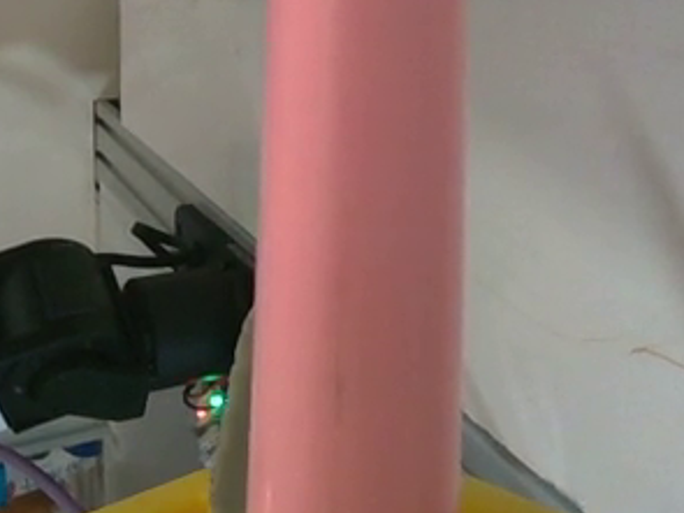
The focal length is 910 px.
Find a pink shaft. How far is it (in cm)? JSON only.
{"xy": [355, 444], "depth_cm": 5.9}
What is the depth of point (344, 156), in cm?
6.1
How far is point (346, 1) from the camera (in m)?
0.061
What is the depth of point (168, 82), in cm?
60.3
